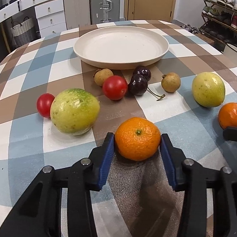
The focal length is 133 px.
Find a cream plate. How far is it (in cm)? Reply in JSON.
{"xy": [121, 47], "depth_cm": 27.1}
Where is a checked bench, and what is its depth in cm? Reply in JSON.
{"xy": [183, 118], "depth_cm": 16.2}
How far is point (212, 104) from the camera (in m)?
0.15
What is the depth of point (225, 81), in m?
0.23
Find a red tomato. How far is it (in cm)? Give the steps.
Position in the image: (114, 87)
Opposite edges: (108, 98), (121, 76)
Size in the image = sqrt((121 - 108)^2 + (98 - 76)^2) = 26 px
Actual size: about 3.1 cm
Depth = focal length * actual size / size in the image = 133 * 3.1 / 26 = 15.9 cm
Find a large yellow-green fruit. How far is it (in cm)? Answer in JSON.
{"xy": [74, 114], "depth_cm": 10.7}
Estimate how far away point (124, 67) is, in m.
0.20
